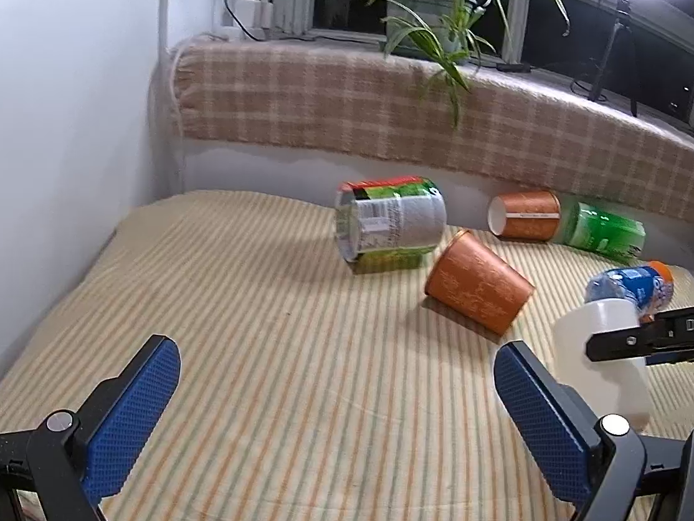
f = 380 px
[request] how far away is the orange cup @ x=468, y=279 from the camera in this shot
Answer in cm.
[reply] 30.3
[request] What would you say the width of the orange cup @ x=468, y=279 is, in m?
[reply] 0.057
